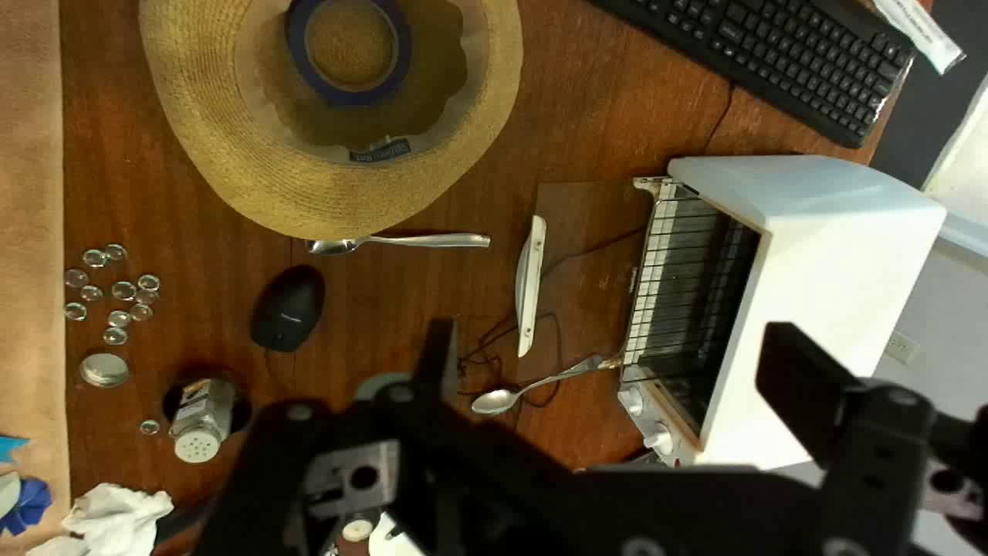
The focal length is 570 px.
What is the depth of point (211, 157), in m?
0.428
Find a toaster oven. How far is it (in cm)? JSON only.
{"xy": [841, 255], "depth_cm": 60.1}
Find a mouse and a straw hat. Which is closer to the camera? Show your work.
Mouse: pixel (290, 310), depth: about 61.3 cm
Straw hat: pixel (324, 192), depth: about 47.6 cm
Comparison: 47.6 < 61.3
Closer: straw hat
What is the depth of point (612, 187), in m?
0.692
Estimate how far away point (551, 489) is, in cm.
8.3
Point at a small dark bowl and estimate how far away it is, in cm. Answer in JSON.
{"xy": [171, 398], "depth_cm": 61.7}
